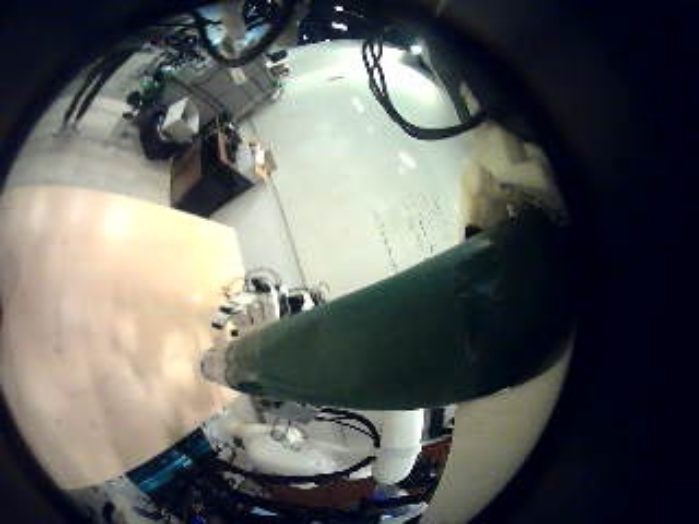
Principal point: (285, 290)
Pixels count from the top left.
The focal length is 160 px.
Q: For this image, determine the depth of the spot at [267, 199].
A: The depth is 126.4 cm.
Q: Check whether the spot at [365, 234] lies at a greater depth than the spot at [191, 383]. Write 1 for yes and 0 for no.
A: 1
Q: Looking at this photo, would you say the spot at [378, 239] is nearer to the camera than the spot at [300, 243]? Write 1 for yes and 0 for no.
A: 1
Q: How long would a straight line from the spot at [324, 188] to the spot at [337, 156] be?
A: Around 31.6 cm.
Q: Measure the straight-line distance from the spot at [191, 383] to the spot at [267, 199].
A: About 135.9 cm apart.
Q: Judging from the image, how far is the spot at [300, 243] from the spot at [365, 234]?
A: Around 45.9 cm, point to point.
